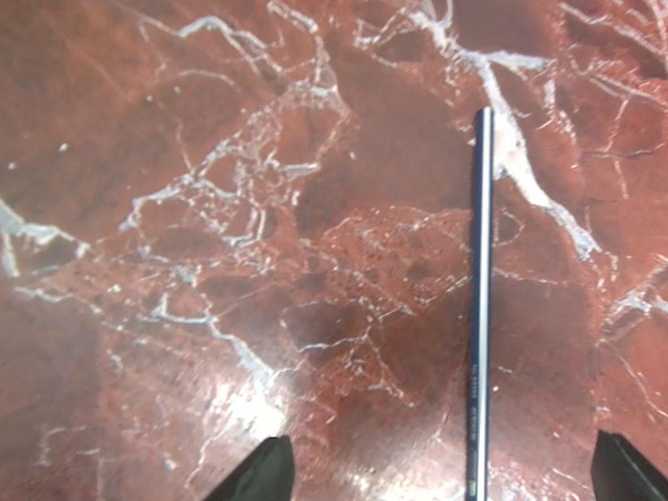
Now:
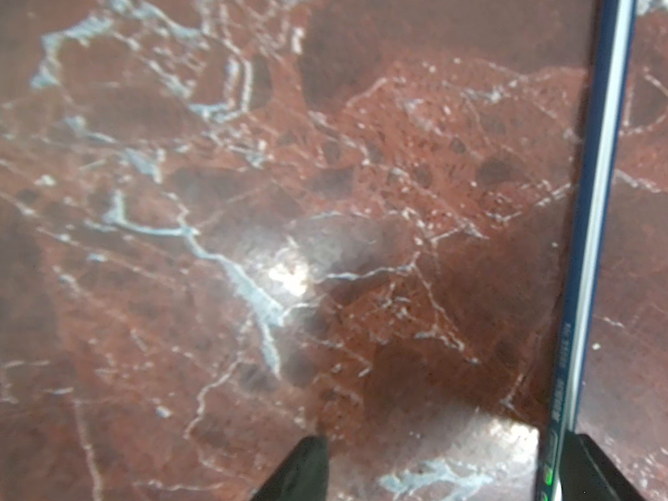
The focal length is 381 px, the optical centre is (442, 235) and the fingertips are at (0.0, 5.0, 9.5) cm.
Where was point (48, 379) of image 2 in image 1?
[82, 441]
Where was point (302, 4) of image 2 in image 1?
[299, 178]
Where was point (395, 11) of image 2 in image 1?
[354, 181]
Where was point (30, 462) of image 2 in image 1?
out of view
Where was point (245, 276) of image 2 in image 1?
[247, 350]
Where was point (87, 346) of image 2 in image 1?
[120, 411]
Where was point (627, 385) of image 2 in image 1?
[521, 417]
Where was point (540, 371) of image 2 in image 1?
[458, 410]
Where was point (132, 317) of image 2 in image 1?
[159, 386]
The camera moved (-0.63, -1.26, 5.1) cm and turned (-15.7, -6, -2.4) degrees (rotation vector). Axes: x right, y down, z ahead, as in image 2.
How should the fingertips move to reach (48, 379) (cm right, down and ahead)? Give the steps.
In image 1: (82, 441)
Lens distortion: small
Without the rotation = (82, 441) rotated by (15.7, 6, 2.4) degrees = (173, 299)
Disparity in x = 173 - 48 = 125 px
Pixels from centre = 173 - 442 = -269 px
Depth = (focal length × move right - pixels from centre × move ahead) / disparity = (381 × (-0.63) - (-269) × 5.1) / 125 = (-240.03 - (-1371.9)) / 125 = 1131.87 / 125 = 9.1 cm
Right of the camera ≈ -9.5 cm
Down from the camera ≈ 3.2 cm
Offset = (right, down, depth) - fingertips = (-9.5, 3.2, 9.1) - (0.0, 5.0, 9.5) = (-9.5, -1.8, -0.4) cm
Between the fingers? no
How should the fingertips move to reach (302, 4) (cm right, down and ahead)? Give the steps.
In image 1: (299, 178)
Lens distortion: small, but non-square pixels can throw off triangulation
Depth ≈ 8.1 cm
Right of the camera ≈ -3.0 cm
Down from the camera ≈ -4.6 cm
Offset = (right, down, depth) - fingertips = (-3.0, -4.6, 8.1) - (0.0, 5.0, 9.5) = (-3.0, -9.6, -1.4) cm
Between the fingers? no
